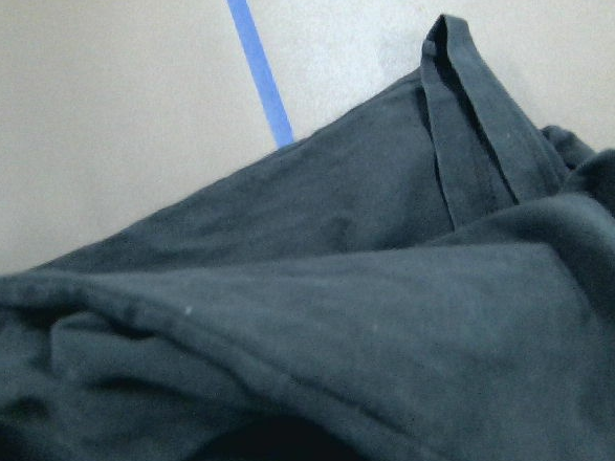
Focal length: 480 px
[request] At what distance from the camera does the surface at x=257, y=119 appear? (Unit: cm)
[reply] approx. 24.4 cm
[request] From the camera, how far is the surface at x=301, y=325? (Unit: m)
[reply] approx. 0.129 m
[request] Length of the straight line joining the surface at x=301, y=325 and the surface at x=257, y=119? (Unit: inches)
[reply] approx. 5.6 in
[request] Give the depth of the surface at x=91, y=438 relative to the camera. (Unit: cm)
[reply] approx. 13.6 cm
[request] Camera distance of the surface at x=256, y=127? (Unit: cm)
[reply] approx. 24.3 cm
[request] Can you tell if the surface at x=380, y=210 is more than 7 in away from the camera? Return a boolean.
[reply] true
